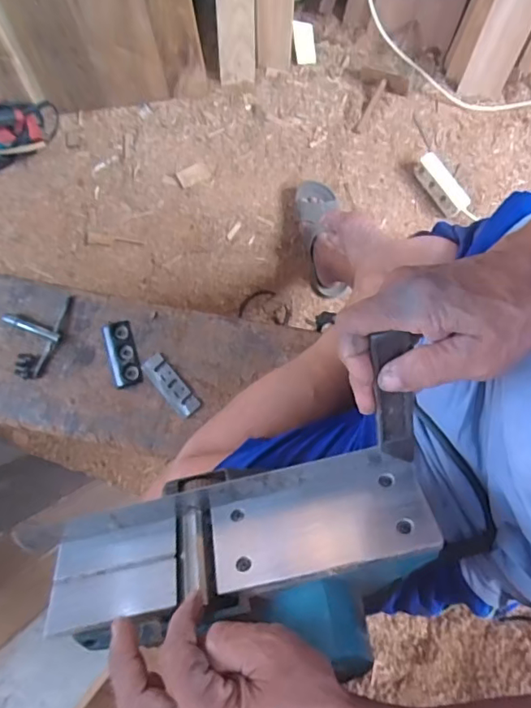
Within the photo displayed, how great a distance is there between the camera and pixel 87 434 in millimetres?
621

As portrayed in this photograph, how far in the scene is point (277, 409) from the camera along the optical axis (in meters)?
0.51

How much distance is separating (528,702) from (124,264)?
1.20 metres

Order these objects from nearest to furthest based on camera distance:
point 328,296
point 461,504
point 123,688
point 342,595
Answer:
point 123,688 → point 342,595 → point 461,504 → point 328,296

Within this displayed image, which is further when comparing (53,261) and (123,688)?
(53,261)

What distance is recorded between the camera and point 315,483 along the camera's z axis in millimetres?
399

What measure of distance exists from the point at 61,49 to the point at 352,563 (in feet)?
4.49

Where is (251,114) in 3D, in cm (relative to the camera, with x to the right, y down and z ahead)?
(-3.7, -61.8, 136.3)

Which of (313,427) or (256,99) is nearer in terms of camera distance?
(313,427)

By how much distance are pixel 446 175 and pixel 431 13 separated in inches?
23.17

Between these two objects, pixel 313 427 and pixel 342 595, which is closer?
pixel 342 595

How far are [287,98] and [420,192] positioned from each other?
42.2 cm

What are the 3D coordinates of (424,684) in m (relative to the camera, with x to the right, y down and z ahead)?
(0.253, 0.528, 0.842)

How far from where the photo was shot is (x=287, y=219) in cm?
130.3

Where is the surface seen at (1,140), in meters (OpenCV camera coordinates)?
(-0.656, -0.531, 1.308)

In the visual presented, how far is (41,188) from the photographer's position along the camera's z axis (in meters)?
1.36

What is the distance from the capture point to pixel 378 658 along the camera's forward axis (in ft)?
2.88

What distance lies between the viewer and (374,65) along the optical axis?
4.434 ft

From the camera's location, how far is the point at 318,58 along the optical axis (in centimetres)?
140.7

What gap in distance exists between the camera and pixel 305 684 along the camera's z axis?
0.30 m

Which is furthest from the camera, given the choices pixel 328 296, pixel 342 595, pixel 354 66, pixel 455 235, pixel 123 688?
pixel 354 66

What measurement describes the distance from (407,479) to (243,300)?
3.029 feet

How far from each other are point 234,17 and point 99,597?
132.9 cm
